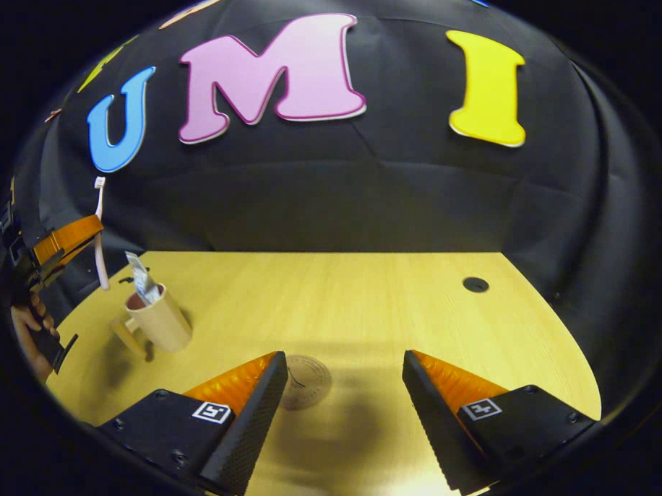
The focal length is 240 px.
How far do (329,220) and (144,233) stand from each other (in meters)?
0.58

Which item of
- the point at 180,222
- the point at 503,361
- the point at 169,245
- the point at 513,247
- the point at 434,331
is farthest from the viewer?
the point at 169,245

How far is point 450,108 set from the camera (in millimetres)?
300

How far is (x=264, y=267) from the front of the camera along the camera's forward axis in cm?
50.1

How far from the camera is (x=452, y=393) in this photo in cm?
8.0

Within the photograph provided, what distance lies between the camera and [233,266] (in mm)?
507

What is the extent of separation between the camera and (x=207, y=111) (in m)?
0.33

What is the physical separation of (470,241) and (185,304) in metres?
0.62

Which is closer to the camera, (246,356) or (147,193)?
(246,356)

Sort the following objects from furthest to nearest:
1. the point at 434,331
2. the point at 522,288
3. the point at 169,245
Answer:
the point at 169,245 > the point at 522,288 > the point at 434,331

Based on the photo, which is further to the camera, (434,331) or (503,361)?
(434,331)

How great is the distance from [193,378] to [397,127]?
53.8 cm

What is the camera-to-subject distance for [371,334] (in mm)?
302

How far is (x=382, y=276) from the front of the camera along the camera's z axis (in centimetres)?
43.2

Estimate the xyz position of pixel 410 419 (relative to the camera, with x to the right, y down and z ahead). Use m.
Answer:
(0.080, 0.202, 0.170)

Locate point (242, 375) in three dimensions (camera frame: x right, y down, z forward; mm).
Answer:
(-51, 81, 106)

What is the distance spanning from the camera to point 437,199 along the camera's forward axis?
41.5 cm

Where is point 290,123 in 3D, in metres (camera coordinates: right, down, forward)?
(-0.073, -0.248, 0.351)

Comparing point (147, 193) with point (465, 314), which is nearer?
point (465, 314)

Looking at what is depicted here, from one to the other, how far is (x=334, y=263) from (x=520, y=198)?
449mm

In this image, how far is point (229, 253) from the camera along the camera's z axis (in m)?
0.57

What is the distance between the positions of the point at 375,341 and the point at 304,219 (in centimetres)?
30.8
